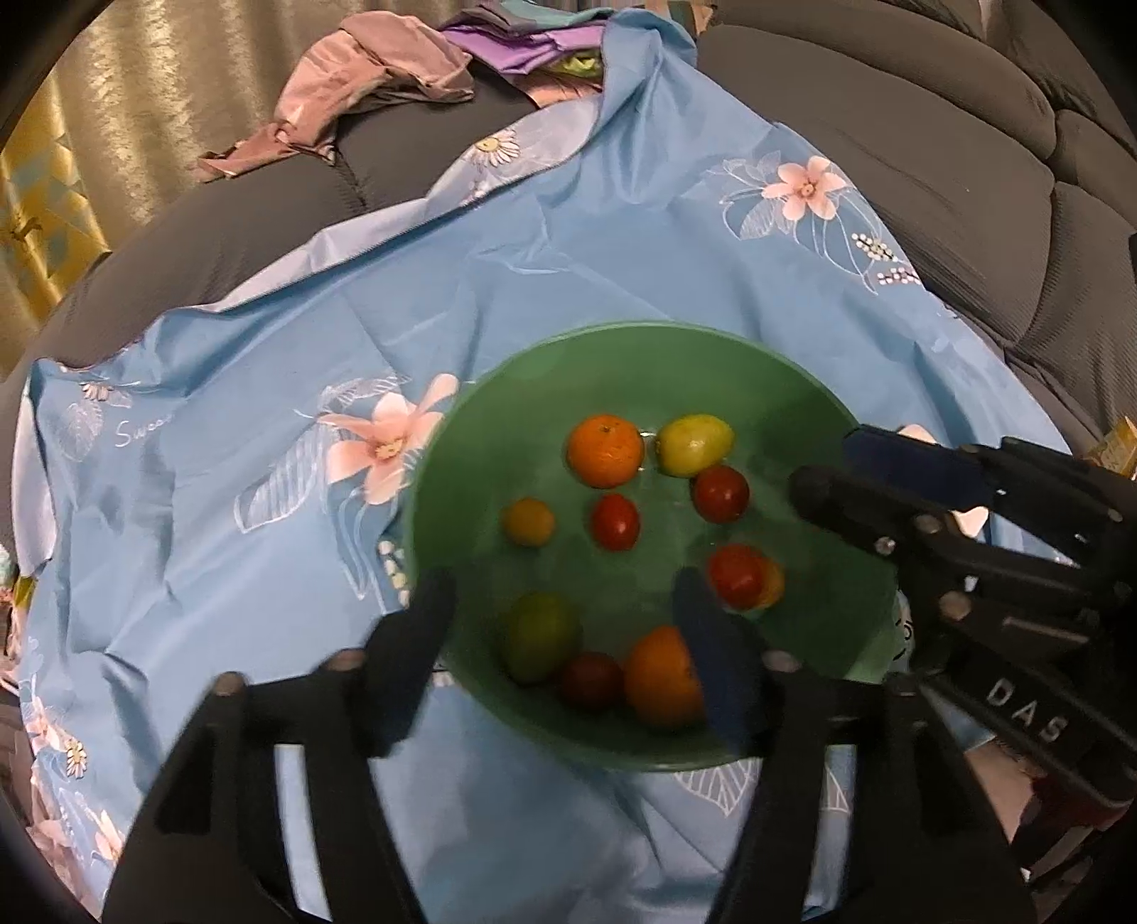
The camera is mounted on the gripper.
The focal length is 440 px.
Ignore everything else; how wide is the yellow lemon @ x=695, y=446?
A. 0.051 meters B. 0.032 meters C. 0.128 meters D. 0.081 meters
B
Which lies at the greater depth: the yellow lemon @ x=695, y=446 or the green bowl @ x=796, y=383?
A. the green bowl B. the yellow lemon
B
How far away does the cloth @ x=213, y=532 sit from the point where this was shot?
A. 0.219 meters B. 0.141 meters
A
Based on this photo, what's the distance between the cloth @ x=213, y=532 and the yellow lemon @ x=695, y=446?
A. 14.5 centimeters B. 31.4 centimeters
B
